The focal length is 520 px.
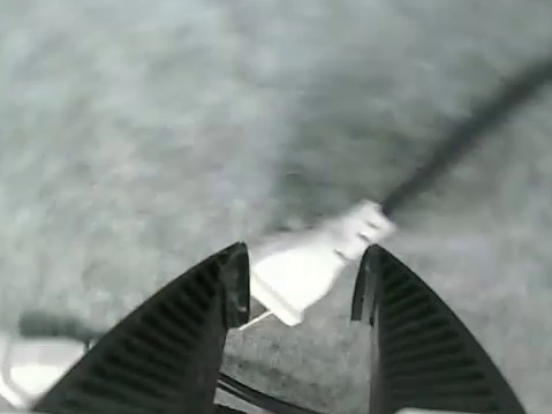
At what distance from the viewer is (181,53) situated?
0.12m

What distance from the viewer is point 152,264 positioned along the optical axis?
5.91 inches

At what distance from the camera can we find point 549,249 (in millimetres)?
140

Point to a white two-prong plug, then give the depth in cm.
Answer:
[303,268], 13.7 cm

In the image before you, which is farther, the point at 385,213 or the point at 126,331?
the point at 385,213

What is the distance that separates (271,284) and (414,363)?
0.05 m

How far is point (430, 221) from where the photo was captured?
0.451 ft

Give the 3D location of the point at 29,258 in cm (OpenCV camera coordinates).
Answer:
(-7.0, 1.4, 15.1)

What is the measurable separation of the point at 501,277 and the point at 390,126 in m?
0.06

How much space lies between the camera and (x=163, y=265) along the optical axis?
15.0 cm

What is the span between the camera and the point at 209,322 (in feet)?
0.35

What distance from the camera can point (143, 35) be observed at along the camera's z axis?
0.377ft

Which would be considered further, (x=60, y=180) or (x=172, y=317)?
(x=60, y=180)

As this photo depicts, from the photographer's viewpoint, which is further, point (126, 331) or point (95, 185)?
point (95, 185)

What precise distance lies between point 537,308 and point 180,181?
0.357 feet

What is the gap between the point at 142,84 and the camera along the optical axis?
0.397ft

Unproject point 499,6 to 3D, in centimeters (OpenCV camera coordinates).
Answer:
(4.7, -4.2, 10.7)

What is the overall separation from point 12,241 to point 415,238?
0.364 ft
